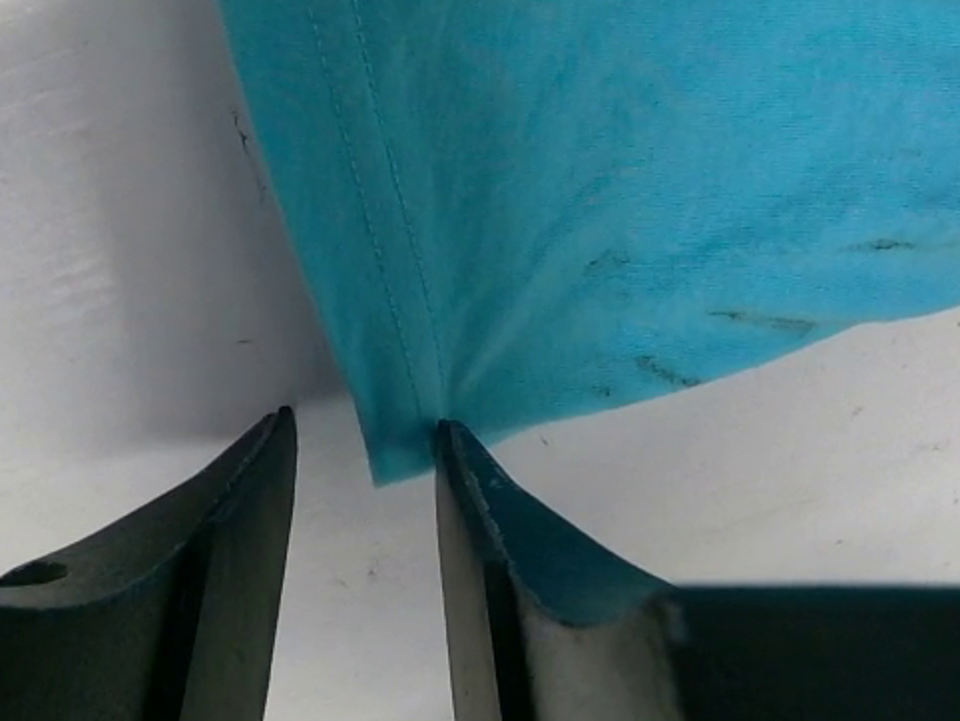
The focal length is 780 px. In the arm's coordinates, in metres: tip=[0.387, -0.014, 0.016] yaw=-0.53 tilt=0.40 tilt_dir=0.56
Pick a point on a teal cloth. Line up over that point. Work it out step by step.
Teal cloth: at (618, 128)
Spot straight below the gripper: (364, 434)
Gap right in the picture ~ 0.041 m
Gap up in the picture ~ 0.059 m
Picture right, in the arm's axes = (cos(yaw), sin(yaw)) = (cos(-0.53), sin(-0.53)) = (0.863, -0.506)
Picture up, in the arm's axes = (-sin(yaw), cos(yaw)) = (0.506, 0.863)
Move = gap right * picture right + gap up * picture up = 0.041 * (0.863, -0.506) + 0.059 * (0.506, 0.863) = (0.065, 0.030) m
Target = tip + move = (0.387, -0.014) + (0.065, 0.030) = (0.452, 0.016) m
Distance to move = sqrt(0.065**2 + 0.030**2) = 0.072 m
Lined up already (within 0.02 m)? 0.072 >= 0.02, so no
